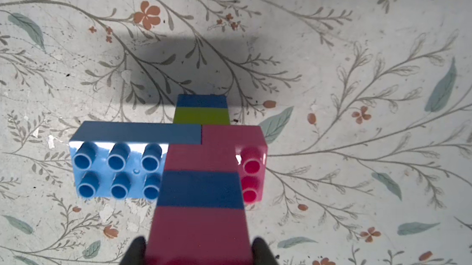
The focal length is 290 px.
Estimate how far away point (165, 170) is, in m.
0.117
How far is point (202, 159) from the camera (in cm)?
12.5
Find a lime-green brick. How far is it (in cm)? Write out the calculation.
Position in the image: (187, 114)
Endpoints: (174, 116), (229, 116)
Size in the image = 229 - 174 = 55 px
Real size ≈ 3.2 cm
Depth = focal length · real size / size in the image = 290 · 3.2 / 55 = 16.9 cm
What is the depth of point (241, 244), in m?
0.087
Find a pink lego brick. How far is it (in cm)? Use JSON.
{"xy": [229, 141], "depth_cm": 13.9}
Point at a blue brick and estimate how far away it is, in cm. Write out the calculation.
Position in the image: (190, 189)
Endpoints: (161, 188), (241, 190)
Size in the image = √((241 - 161)² + (190 - 188)²) = 80 px
Real size ≈ 3.0 cm
Depth = focal length · real size / size in the image = 290 · 3.0 / 80 = 10.9 cm
